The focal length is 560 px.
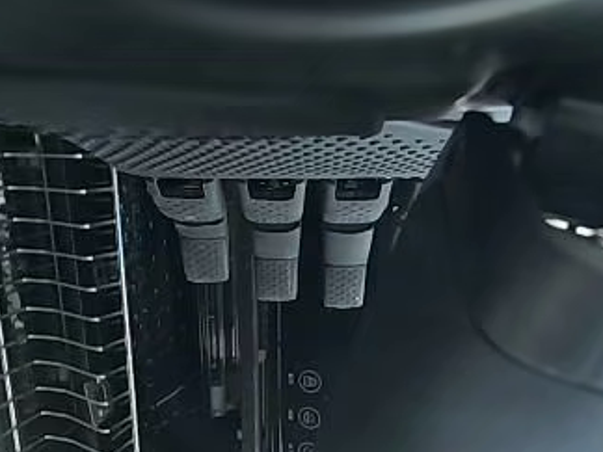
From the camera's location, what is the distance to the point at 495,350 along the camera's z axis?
6.0 cm

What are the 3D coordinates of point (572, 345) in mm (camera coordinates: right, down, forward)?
(28, 13, 57)

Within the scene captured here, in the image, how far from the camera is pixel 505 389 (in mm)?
60

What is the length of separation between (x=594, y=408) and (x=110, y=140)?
0.079m

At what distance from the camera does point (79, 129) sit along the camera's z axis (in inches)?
2.68

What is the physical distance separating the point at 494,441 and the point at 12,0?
0.066 m

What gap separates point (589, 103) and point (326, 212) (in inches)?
4.14

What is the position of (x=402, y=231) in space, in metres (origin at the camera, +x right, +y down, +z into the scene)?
(0.013, 0.001, 0.071)

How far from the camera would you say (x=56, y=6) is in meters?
0.052

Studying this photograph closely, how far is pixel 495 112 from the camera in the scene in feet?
0.203

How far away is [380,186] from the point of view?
5.65 inches

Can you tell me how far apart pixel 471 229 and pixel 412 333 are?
0.56 inches

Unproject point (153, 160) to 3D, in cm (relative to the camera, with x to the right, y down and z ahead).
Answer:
(-3.0, -1.3, 11.4)

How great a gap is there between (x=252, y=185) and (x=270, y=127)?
0.078m

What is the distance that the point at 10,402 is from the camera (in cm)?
46.3

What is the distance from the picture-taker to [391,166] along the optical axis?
4.51 inches

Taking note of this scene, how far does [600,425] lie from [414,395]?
20mm

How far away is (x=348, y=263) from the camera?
0.552 ft
